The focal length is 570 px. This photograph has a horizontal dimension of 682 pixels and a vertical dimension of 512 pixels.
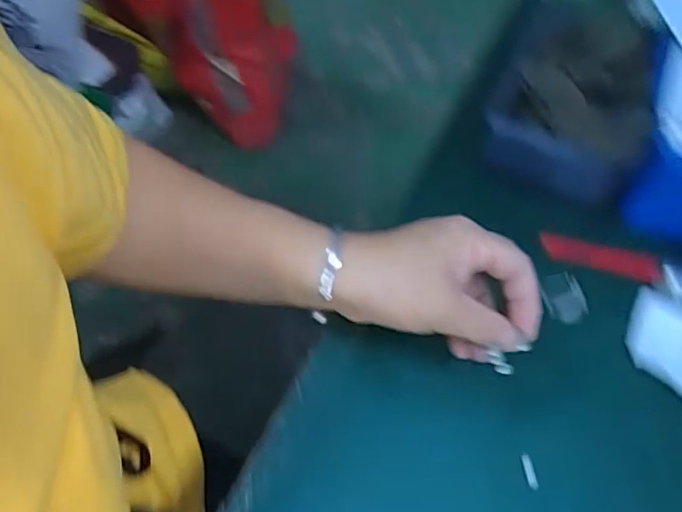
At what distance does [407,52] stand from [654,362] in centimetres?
174.1

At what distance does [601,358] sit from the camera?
0.378 metres

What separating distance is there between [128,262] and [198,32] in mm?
1120

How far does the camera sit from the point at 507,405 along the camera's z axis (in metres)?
0.362

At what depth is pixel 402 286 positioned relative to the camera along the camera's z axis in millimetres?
314

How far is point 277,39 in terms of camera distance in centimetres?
131.4

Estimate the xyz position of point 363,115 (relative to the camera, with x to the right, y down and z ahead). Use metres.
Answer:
(0.047, -0.341, 1.397)

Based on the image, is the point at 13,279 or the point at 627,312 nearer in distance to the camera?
the point at 13,279

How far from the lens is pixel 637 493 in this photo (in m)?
0.348

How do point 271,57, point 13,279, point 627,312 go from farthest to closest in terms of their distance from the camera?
point 271,57, point 627,312, point 13,279

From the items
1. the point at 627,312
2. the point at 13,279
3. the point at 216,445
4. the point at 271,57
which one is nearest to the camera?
the point at 13,279

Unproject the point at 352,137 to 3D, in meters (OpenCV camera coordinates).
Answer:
(0.021, -0.292, 1.426)

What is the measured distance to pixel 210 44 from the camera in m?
1.317

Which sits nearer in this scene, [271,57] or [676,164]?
[676,164]

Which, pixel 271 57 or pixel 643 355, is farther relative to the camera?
pixel 271 57

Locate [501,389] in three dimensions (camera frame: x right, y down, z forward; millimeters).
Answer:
(95, 80, 364)

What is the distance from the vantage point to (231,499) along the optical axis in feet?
1.086

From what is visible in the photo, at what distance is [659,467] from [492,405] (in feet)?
0.303

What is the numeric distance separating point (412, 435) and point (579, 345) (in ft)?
0.391

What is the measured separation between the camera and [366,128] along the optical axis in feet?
4.600

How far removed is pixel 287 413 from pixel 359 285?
4.07 inches

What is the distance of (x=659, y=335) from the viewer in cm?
38.9

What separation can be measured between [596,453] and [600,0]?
179.3cm
